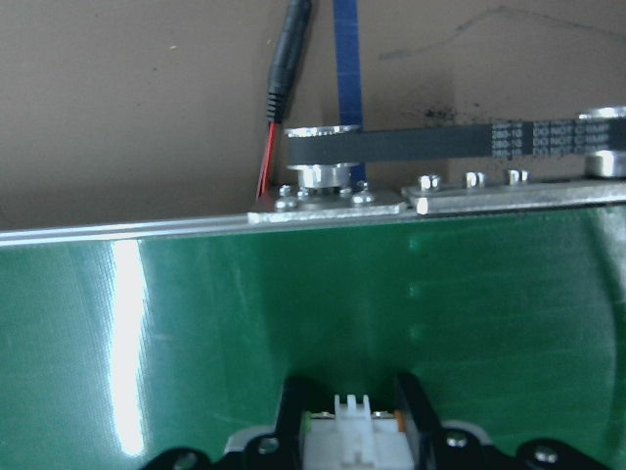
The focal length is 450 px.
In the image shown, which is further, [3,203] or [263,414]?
[3,203]

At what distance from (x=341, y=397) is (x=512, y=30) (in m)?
0.17

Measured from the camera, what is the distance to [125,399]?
0.504 ft

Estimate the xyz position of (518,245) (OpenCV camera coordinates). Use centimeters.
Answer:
(6.4, 0.3, 14.3)

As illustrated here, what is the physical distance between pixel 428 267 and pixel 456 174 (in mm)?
76

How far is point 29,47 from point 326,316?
0.17 metres

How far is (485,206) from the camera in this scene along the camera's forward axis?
0.14 m

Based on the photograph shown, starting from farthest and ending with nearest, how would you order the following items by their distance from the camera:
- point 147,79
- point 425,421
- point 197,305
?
point 147,79 > point 197,305 > point 425,421

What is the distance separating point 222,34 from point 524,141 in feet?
0.42

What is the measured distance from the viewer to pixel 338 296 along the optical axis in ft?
0.48

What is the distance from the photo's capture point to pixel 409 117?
0.20m

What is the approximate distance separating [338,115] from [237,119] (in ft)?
0.15

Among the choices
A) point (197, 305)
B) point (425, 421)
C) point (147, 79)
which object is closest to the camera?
point (425, 421)

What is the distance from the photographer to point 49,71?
0.19m

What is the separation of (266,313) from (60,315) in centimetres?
6.7

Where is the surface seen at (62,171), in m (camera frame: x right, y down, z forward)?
(-0.115, -0.028, 0.203)

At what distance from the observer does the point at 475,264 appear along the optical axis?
14.4cm

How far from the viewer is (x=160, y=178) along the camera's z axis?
0.20m

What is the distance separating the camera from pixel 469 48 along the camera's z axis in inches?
7.75

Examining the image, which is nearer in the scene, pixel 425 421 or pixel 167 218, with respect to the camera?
pixel 425 421

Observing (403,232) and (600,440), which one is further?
(600,440)

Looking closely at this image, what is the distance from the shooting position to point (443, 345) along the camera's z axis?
151 millimetres

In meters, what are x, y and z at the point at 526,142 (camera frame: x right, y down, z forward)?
(0.066, -0.029, 0.143)
